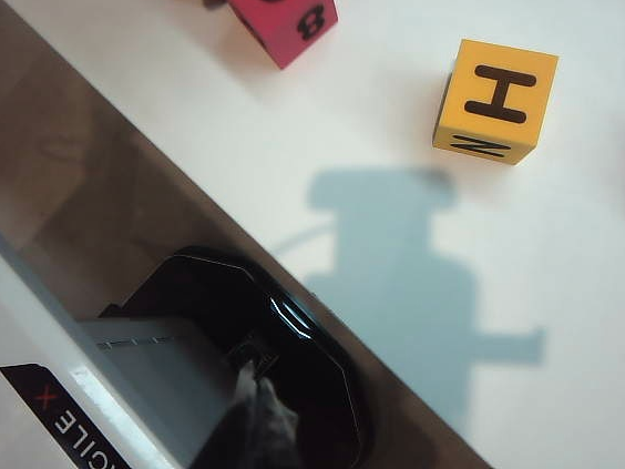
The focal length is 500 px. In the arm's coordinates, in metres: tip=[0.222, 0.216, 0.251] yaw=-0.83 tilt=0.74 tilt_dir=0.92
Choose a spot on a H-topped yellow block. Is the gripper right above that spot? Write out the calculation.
H-topped yellow block: pixel (491, 116)
Going straight down, the gripper lands at: (353, 324)
Gap right in the picture ≈ 0.076 m
Gap up in the picture ≈ 0.110 m
Picture right, in the arm's axes = (cos(yaw), sin(yaw)) = (cos(-0.83), sin(-0.83)) = (0.675, -0.738)
Picture up, in the arm's axes = (-sin(yaw), cos(yaw)) = (0.738, 0.675)
Move = gap right × picture right + gap up × picture up = 0.076 × (0.675, -0.738) + 0.110 × (0.738, 0.675) = (0.132, 0.018) m
Goal = tip + move = (0.222, 0.216) + (0.132, 0.018) = (0.354, 0.234) m
Length of the move = √(0.132² + 0.018²) = 0.133 m
Lined up (within 0.02 m)? 0.133 ≥ 0.02, so no
